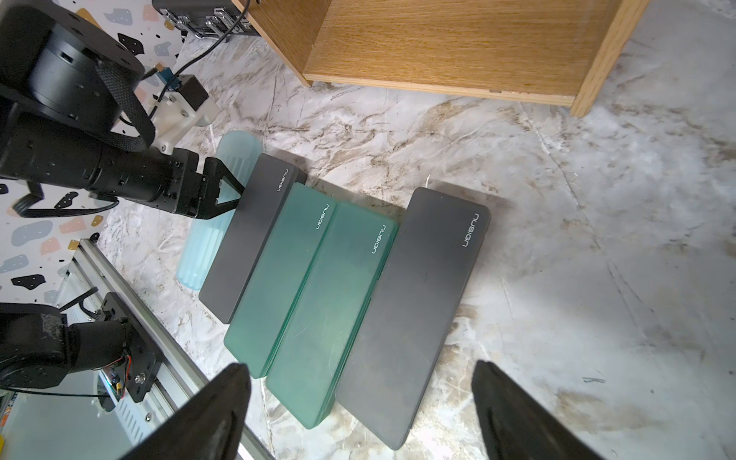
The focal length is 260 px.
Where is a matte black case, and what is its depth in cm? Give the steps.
Location: (420, 286)
Endpoints: (370, 301), (448, 331)
Apparent span = sqrt((448 - 370)^2 + (331 - 301)^2) = 84 px
Real span: about 6.8 cm
Depth = focal length * real span / apparent span = 260 * 6.8 / 84 = 21.0 cm
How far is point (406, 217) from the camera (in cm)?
23.5
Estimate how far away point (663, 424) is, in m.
0.16
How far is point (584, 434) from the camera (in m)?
0.18
